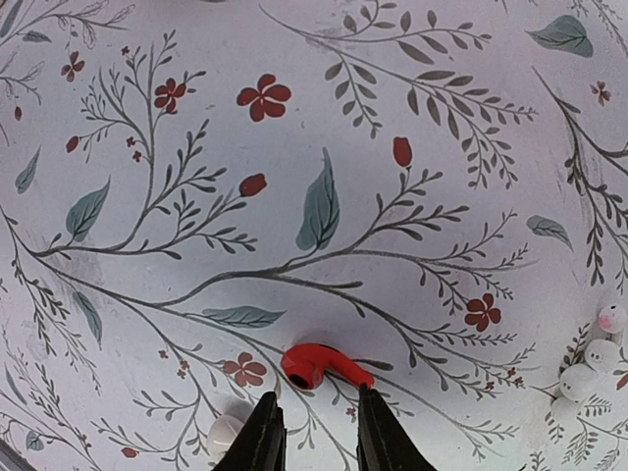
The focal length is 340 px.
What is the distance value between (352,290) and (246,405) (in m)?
0.062

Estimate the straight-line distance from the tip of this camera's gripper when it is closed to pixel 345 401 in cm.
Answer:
2.4

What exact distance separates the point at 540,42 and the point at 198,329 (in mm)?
168

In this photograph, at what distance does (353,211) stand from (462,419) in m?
0.094

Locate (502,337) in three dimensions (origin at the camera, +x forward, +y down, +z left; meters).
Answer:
(0.106, 0.038, -0.069)

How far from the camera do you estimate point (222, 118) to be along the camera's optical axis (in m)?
0.105

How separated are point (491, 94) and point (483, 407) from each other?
11.8 centimetres

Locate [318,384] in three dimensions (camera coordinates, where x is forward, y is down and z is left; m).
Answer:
(0.109, 0.053, -0.001)

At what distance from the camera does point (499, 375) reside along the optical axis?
107 millimetres

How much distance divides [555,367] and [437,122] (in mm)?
109

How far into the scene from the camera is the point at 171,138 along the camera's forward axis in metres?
0.107

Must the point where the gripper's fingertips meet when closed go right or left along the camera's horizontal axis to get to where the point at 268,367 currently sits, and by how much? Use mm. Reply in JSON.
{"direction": "left", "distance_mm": 18}

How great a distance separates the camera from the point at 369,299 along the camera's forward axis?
108 mm

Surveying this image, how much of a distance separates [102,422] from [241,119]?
6.15 inches

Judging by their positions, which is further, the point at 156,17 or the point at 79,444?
the point at 79,444

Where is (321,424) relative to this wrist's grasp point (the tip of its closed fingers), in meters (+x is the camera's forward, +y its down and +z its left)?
(0.021, 0.021, -0.001)

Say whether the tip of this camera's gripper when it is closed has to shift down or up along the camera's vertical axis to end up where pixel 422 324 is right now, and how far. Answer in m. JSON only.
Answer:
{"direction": "up", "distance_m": 0.021}

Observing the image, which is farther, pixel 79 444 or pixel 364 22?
pixel 79 444

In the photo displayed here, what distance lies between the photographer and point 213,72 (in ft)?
0.339

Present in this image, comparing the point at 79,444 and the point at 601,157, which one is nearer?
the point at 601,157

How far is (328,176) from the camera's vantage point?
104 millimetres

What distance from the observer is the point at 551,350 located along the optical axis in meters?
0.105

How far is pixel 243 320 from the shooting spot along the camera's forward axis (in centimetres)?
11.2

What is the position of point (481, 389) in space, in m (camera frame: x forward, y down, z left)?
(0.109, 0.060, -0.064)

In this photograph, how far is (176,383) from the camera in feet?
0.385
